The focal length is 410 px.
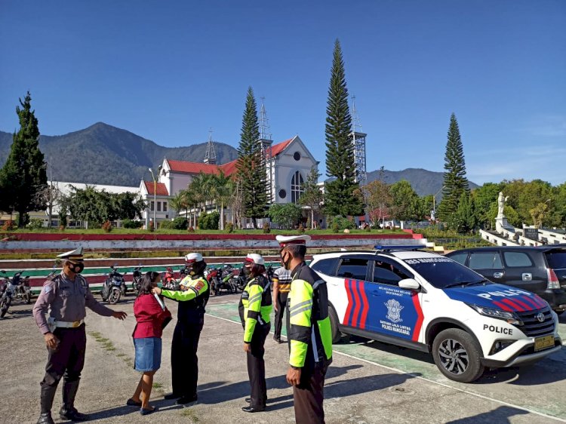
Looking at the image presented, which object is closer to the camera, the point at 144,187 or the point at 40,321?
the point at 40,321

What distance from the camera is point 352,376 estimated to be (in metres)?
5.90

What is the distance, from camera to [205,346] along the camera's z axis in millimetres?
7758

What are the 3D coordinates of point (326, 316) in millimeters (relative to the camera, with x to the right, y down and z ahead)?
(365, 879, 3455)

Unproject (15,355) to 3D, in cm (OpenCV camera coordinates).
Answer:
(-475, 255, 729)

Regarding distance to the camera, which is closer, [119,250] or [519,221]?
[119,250]

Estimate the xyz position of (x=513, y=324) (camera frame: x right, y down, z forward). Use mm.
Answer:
(3004, 1460, 5352)

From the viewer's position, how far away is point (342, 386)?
550 cm

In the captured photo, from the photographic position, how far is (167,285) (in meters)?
13.2

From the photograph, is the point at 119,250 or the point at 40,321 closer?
the point at 40,321

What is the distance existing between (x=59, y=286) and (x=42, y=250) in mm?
17927

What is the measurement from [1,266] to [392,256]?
16.8 metres

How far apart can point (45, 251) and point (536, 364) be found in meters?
20.6

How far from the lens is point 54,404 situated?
16.6 ft

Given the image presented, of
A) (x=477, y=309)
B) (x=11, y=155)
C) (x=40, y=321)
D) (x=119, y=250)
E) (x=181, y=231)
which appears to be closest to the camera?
(x=40, y=321)

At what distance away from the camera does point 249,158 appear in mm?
57000

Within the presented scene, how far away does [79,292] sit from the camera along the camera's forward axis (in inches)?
188

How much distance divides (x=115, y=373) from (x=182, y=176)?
214 feet

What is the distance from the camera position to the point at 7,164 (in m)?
37.7

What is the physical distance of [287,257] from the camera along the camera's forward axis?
363 cm

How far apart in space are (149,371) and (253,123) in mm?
55605

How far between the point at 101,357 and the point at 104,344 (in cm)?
107

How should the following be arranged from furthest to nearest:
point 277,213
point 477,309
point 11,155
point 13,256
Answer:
point 277,213
point 11,155
point 13,256
point 477,309
